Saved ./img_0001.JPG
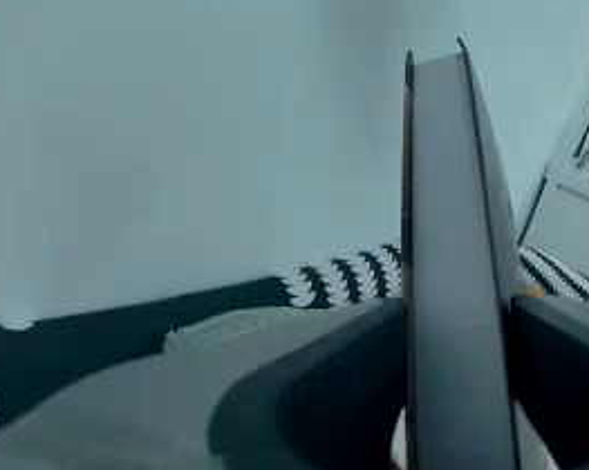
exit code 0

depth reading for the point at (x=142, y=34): 13.0 inches
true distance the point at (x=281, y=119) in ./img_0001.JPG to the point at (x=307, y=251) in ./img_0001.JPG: 9.6 inches
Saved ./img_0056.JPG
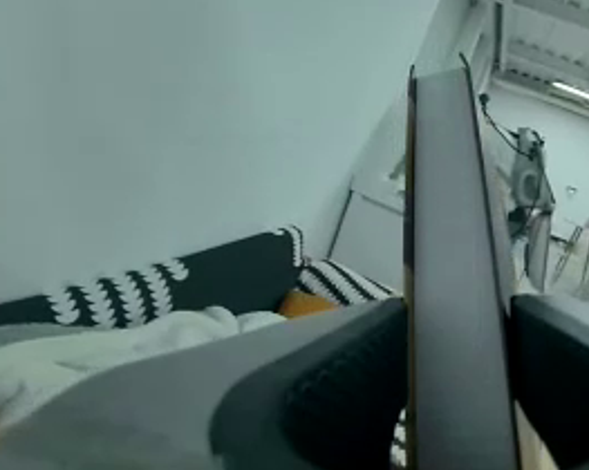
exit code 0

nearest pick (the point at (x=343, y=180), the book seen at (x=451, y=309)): the book seen at (x=451, y=309)
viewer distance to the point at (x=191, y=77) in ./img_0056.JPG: 25.3 inches
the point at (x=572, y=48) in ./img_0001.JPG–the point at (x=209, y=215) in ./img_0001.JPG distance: 48.3 inches
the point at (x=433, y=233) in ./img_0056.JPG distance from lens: 4.5 inches
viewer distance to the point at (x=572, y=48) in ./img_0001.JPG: 30.2 inches
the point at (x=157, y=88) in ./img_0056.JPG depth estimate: 23.8 inches
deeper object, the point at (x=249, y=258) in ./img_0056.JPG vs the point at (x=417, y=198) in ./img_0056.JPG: the point at (x=249, y=258) in ./img_0056.JPG
